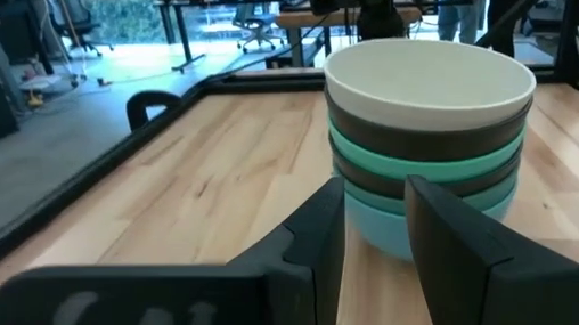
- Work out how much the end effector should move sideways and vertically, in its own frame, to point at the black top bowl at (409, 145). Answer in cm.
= right 3.2, down 3.1
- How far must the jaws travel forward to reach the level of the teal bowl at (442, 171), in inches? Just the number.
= 4.2
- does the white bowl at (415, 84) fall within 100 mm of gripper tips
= No
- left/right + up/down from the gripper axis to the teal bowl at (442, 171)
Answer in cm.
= right 5.3, down 4.6
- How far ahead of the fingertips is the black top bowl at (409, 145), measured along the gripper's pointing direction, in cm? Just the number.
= 11.0
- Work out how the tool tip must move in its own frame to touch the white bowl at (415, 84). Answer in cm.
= right 5.7, down 2.1, forward 22.7
